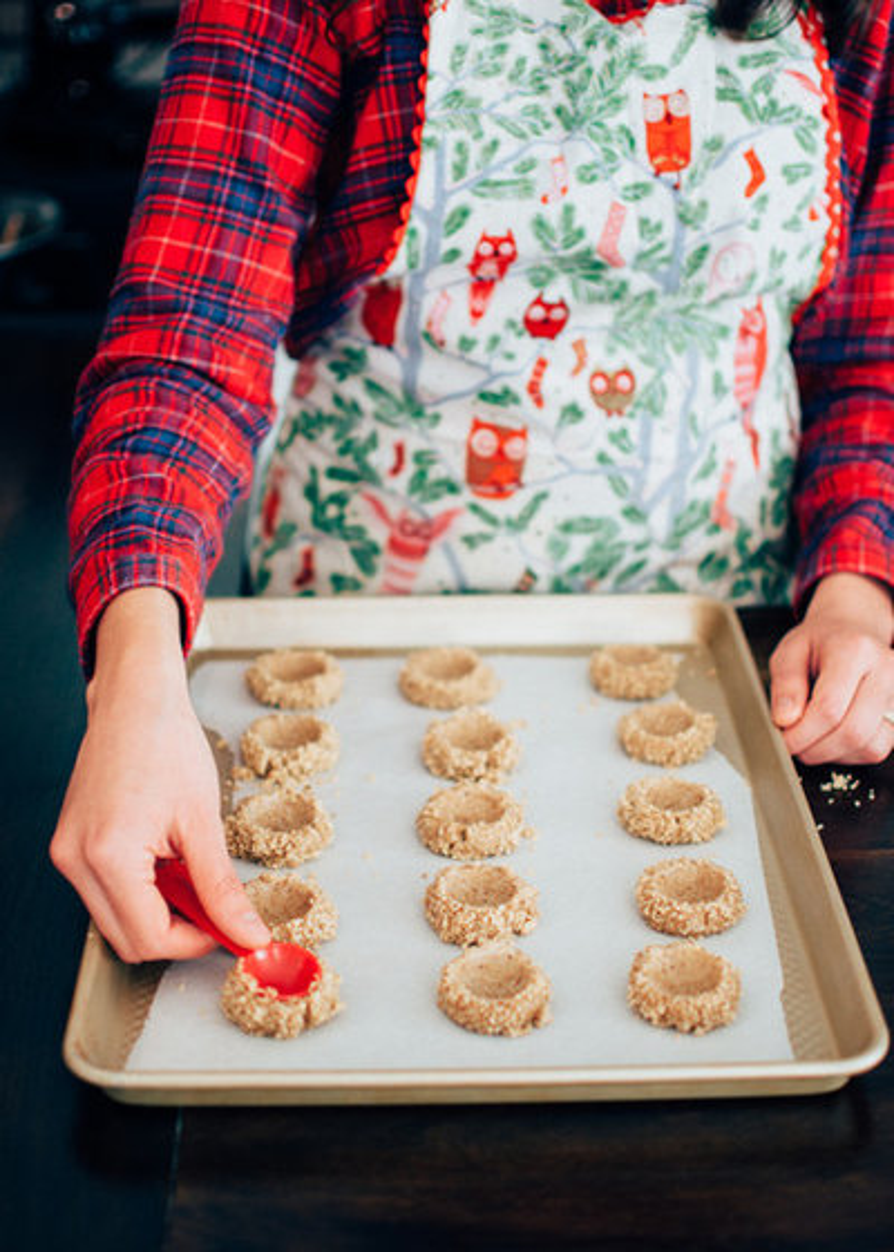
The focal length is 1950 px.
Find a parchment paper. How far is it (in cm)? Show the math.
Position in the image: (553, 864)
Edge pixels: (168, 971), (763, 877)
Span in the image = sqrt((763 - 168)**2 + (971 - 877)**2) = 602 px
Real span ~ 27.1 cm
Depth = focal length * real span / span in the image = 1950 * 27.1 / 602 = 87.8 cm
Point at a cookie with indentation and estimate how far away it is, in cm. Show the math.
Position in the image: (276, 1007)
Edge pixels: (222, 1004), (343, 1004)
Span in the image = 343 - 222 = 121 px
Real span ~ 4.9 cm
Depth = focal length * real span / span in the image = 1950 * 4.9 / 121 = 79.0 cm
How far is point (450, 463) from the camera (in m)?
1.045
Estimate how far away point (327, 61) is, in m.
0.955
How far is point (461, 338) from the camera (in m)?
1.009
